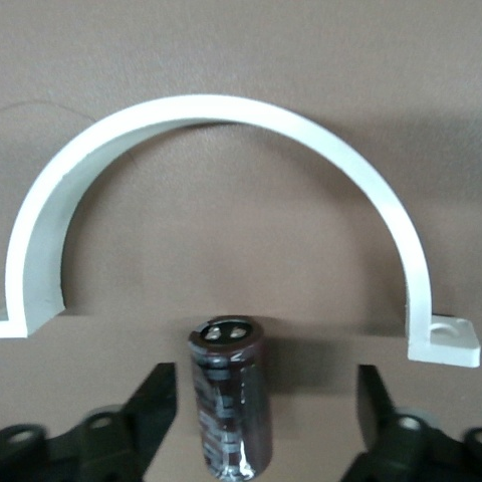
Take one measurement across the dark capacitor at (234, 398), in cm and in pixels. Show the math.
True size ≈ 2.9 cm
Edges: (197, 402), (268, 395)
Apparent size = √((268 - 197)² + (402 - 395)²) = 71 px
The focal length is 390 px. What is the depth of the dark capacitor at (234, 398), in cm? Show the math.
Distance = focal length × true size / apparent size = 390 × 2.9 / 71 = 15.9 cm
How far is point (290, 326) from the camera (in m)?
0.17
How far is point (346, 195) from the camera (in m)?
0.15
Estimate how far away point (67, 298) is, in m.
0.17
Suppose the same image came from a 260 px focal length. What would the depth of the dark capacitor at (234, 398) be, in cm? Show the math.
Distance = focal length × true size / apparent size = 260 × 2.9 / 71 = 10.6 cm
